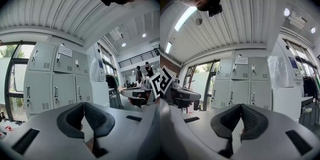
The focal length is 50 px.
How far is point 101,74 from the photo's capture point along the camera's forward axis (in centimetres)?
199.1

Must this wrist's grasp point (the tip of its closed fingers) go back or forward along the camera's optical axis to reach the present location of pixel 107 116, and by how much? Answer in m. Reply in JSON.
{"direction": "back", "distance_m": 0.060}

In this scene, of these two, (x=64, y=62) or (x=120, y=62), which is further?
(x=120, y=62)

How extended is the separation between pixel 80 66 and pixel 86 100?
542 millimetres

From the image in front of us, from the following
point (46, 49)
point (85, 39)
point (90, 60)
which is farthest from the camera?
point (85, 39)

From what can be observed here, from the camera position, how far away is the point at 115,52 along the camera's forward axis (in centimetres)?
455.5

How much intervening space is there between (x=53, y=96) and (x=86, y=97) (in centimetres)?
46.5

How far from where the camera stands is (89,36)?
4.393 feet

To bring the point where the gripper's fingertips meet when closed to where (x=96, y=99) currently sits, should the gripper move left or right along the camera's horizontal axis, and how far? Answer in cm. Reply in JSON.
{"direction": "right", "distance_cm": 27.3}

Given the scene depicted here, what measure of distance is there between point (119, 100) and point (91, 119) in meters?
2.153

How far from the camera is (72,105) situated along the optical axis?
9.3 centimetres

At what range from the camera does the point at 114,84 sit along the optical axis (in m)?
2.054

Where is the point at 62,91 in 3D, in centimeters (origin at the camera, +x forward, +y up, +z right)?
(53.6, -13.3, -19.9)

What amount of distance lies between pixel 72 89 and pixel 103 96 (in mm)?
700

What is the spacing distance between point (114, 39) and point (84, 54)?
566.2 cm

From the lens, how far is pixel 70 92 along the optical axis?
0.584m

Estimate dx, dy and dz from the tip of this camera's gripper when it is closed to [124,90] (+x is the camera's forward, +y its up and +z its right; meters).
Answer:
(0.031, 0.007, 0.160)

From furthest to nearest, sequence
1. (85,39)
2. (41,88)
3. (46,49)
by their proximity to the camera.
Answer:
(85,39)
(46,49)
(41,88)

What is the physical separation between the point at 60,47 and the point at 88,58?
0.598 meters

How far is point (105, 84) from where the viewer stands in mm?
1000

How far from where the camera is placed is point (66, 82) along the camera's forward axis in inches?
23.08

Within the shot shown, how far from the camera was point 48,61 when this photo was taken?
0.510 meters

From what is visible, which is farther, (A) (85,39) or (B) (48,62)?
(A) (85,39)

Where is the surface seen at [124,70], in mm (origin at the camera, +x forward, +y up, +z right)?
(4264, 1187, 5280)

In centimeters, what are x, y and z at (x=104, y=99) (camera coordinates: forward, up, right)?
(88.2, -42.4, 50.3)

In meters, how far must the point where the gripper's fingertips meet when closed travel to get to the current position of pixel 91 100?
0.725

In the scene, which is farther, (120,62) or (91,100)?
(120,62)
